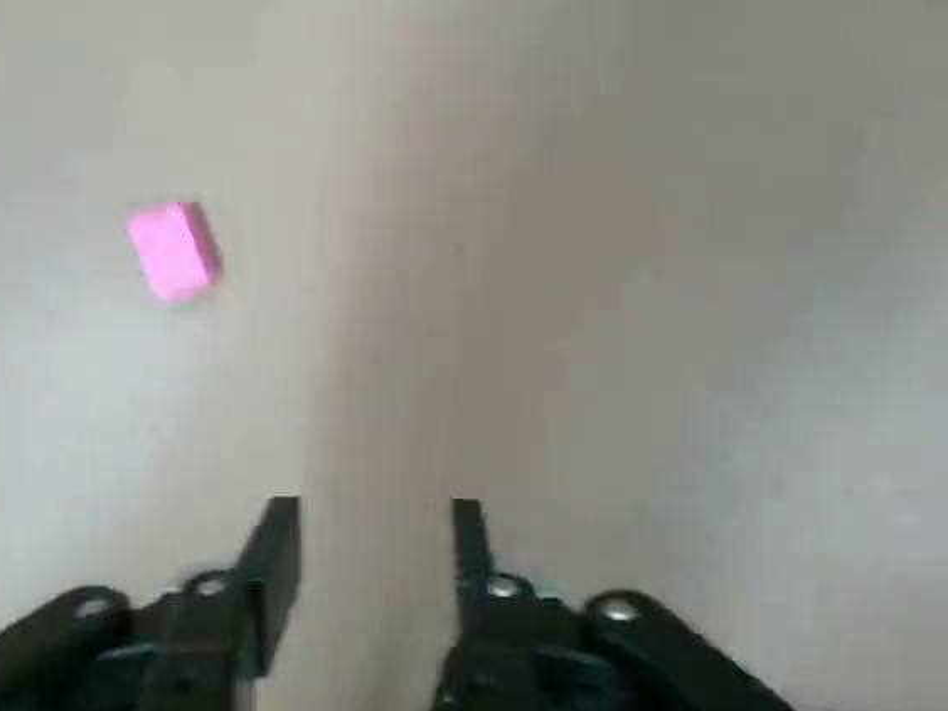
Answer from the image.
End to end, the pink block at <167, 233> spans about 1.5in.
